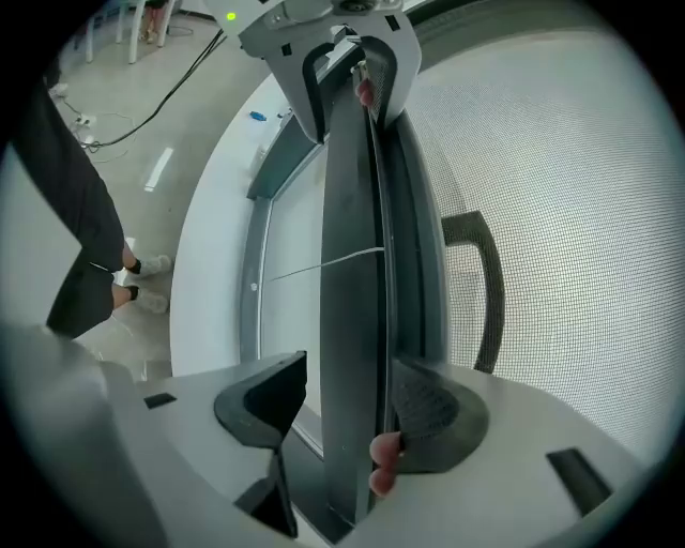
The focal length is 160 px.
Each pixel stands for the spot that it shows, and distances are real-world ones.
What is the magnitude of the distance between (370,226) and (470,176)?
0.14 metres

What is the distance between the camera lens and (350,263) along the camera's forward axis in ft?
0.46

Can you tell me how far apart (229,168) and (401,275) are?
975mm

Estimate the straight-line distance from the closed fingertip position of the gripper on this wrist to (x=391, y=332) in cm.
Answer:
4.0

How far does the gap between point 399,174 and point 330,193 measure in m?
0.10

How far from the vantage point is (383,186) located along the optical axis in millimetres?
129

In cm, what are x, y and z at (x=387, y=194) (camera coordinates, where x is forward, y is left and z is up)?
(12.8, -3.6, 6.9)

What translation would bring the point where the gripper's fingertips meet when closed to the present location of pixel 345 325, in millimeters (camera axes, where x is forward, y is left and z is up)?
(29, -6, 8)

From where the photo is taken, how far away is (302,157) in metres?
0.49

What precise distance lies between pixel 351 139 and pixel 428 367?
23.5cm

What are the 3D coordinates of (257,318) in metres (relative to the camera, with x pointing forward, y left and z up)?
(0.624, 0.379, -0.189)

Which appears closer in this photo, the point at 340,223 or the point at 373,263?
the point at 373,263

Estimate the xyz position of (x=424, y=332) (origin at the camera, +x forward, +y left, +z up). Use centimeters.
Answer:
(10.0, -5.3, -4.0)

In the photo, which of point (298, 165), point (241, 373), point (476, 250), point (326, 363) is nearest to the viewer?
point (241, 373)

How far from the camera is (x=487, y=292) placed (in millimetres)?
110

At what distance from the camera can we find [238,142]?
641 mm

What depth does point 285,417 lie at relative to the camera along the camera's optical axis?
0.07 meters

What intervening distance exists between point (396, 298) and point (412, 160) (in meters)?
0.12

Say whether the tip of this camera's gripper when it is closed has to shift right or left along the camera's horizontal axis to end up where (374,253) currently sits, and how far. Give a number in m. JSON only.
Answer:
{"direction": "right", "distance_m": 0.029}

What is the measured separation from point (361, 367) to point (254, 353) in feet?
2.22

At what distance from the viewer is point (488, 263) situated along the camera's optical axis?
0.10 metres

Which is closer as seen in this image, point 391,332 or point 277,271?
point 391,332

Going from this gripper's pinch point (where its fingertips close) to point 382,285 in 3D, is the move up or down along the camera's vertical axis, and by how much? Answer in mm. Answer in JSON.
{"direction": "up", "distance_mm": 45}

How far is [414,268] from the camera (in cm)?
10.9

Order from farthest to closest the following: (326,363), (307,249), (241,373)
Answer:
1. (307,249)
2. (326,363)
3. (241,373)

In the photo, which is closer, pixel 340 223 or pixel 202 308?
pixel 340 223

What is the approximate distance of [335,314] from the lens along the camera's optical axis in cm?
14.7
